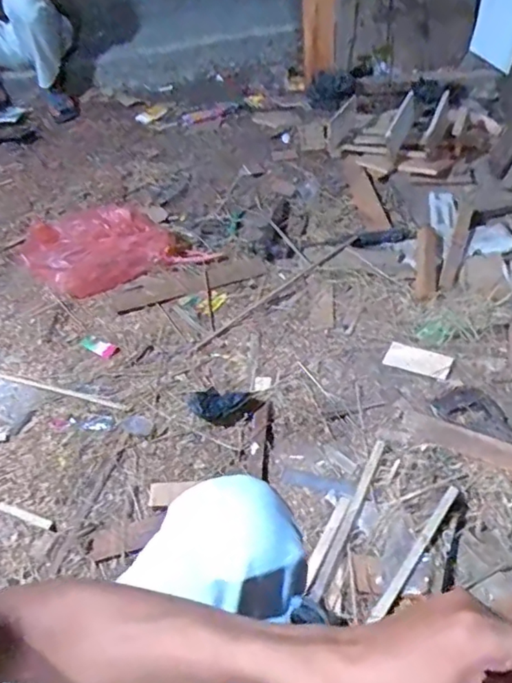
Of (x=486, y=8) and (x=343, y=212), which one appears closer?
(x=343, y=212)

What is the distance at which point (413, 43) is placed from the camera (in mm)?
1727

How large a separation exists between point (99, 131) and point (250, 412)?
41.20 inches

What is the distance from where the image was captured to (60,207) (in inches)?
55.85

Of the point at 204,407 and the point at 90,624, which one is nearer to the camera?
the point at 90,624

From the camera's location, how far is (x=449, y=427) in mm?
922

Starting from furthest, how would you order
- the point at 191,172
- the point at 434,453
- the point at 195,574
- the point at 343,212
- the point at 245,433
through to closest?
the point at 191,172 > the point at 343,212 > the point at 245,433 > the point at 434,453 > the point at 195,574

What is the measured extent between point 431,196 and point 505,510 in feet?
2.593

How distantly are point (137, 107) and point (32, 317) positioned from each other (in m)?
0.995

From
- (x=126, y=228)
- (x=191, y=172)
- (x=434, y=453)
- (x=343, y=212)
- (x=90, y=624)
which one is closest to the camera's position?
(x=90, y=624)

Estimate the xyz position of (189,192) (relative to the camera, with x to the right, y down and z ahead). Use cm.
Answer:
(-18.5, -41.5, 151.5)

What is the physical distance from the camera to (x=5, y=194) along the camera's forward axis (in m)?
1.421

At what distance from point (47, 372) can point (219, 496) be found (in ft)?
2.565

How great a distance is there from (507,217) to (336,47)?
0.875 meters

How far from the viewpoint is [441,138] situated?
55.20 inches

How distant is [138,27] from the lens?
74.85 inches

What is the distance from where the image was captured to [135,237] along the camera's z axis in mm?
1257

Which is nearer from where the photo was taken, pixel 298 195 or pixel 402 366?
pixel 402 366

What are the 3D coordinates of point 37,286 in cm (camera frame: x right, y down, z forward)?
(-48.9, -12.4, 121.7)

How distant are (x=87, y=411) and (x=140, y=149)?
89.6cm

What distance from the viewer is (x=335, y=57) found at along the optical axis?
1767mm

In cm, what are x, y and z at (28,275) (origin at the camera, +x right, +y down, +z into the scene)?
(-51.5, -14.9, 123.2)

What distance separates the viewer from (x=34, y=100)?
170.9 centimetres
